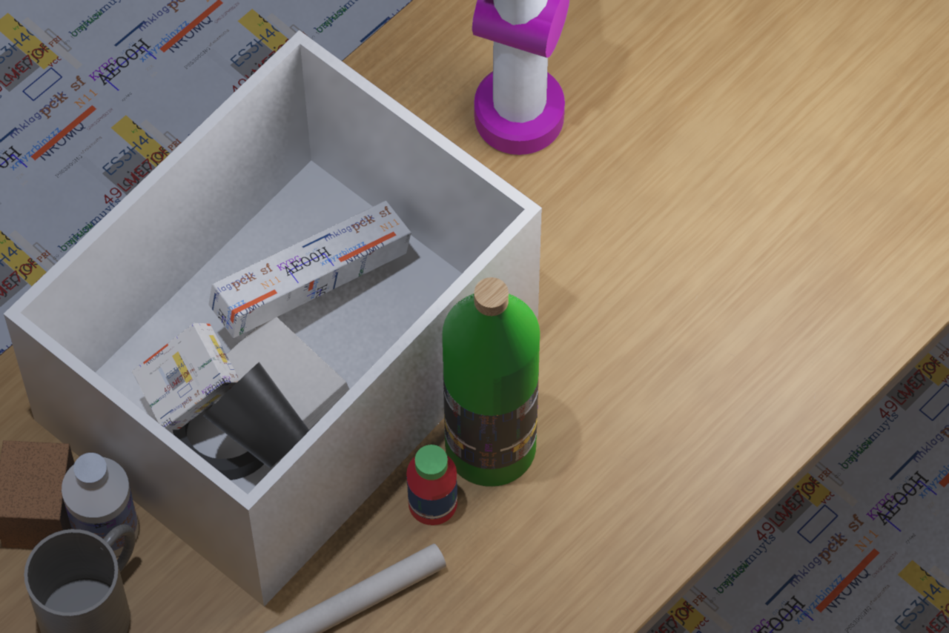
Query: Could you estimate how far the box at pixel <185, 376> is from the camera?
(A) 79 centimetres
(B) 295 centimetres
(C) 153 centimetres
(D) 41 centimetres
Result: (B) 295 centimetres
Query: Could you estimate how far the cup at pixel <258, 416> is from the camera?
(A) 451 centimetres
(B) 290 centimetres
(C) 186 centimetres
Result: (B) 290 centimetres
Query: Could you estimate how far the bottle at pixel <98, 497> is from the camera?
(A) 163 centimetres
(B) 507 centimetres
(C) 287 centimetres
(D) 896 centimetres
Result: (C) 287 centimetres
